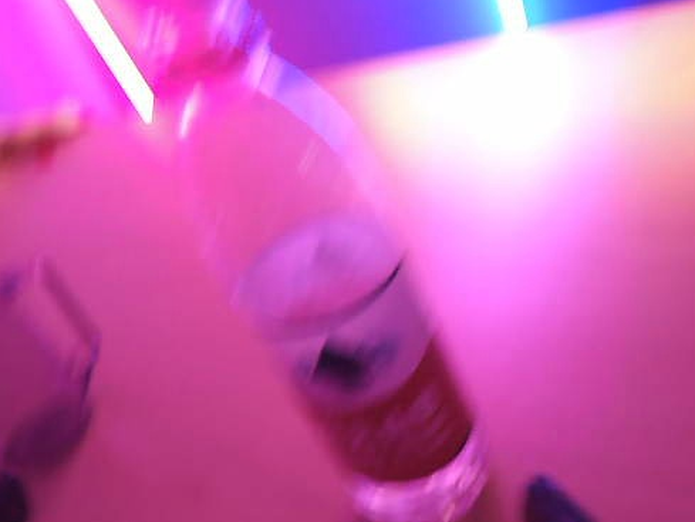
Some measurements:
> Between point (488, 134) and point (454, 435), which is nearer the lens?
point (454, 435)
> How far off is point (631, 450) from whoever took this picture?
0.272 m
> What's the range from the camera to point (449, 515)?
0.270 m
> How far off is point (594, 377) from point (454, 435)?
0.097 m
> Camera-to-point (139, 340) range?
0.479 m
> Looking at this photo, what's the depth of point (122, 288)?
0.559 m
